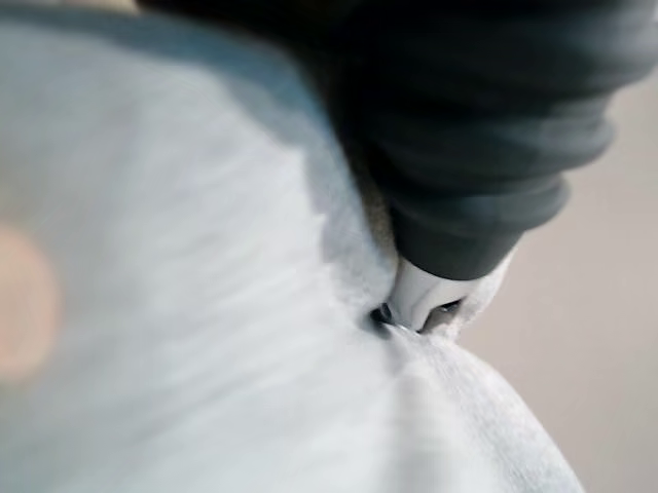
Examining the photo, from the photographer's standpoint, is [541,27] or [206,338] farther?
[206,338]

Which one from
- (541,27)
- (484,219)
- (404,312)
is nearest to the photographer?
(541,27)

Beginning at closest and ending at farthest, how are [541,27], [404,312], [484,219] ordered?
1. [541,27]
2. [484,219]
3. [404,312]

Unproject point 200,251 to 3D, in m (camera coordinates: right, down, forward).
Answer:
(-0.041, -0.001, 0.093)

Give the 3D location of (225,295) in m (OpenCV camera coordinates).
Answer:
(-0.033, 0.012, 0.092)

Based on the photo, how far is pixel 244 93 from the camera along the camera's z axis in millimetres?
68

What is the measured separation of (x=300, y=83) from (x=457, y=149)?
38mm

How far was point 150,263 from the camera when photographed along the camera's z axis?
0.087 m

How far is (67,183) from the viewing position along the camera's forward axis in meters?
0.086

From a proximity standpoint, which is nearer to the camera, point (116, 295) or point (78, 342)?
point (116, 295)

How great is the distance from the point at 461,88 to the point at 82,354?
0.430ft

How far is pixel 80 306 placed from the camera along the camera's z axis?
0.259 feet

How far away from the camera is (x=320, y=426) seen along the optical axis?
64 mm

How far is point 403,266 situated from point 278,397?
0.168 feet

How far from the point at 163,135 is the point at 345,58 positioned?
6.2 centimetres

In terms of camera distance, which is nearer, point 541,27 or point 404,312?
point 541,27

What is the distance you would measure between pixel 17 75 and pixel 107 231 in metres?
0.055

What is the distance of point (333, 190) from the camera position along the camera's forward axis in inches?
2.85

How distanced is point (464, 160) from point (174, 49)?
0.063 meters

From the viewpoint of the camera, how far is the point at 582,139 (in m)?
0.058

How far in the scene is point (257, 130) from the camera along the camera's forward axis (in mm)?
68

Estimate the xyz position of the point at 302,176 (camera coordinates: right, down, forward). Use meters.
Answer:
(-0.007, -0.018, 0.070)

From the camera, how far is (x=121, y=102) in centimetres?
9.7
